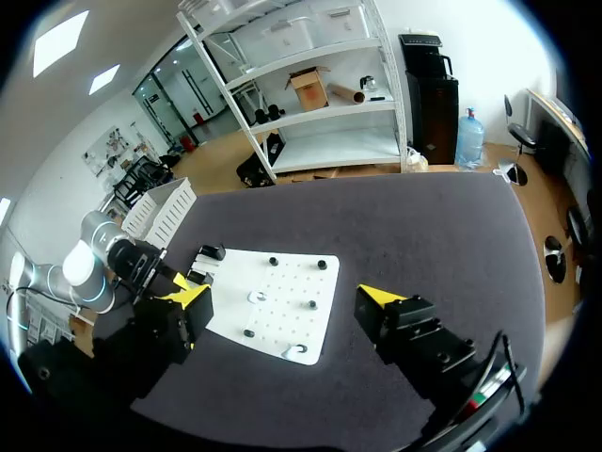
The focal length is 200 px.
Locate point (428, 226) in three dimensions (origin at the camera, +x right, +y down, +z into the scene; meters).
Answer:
(0.218, 0.011, 0.257)

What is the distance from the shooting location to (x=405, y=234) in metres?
0.266

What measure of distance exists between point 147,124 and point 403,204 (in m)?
5.212

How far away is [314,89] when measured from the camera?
1080 millimetres

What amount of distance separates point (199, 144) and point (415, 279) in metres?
4.871

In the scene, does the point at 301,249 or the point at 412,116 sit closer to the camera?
the point at 301,249

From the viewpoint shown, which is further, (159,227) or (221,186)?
(221,186)

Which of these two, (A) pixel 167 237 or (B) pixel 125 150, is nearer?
(A) pixel 167 237

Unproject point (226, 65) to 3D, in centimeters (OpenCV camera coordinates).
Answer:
(-103.9, -254.1, 242.9)

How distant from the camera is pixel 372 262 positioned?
0.861ft

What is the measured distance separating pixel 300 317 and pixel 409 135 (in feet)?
6.172

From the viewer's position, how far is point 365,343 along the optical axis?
7.68 inches

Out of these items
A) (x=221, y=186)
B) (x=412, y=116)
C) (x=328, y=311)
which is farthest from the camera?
(x=221, y=186)

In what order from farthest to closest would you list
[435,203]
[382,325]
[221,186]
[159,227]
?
[221,186], [159,227], [435,203], [382,325]

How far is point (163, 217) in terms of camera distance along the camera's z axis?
1.577 ft

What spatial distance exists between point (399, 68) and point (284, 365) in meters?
1.833

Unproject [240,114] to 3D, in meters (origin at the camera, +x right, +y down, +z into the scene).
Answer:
(-0.377, -0.810, 1.350)

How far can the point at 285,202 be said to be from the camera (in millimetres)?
415

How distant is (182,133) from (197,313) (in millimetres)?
4802

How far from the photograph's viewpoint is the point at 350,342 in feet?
0.668

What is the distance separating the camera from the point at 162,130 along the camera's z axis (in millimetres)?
3290

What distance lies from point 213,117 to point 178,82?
3.829 feet

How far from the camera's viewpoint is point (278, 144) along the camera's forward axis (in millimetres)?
1922
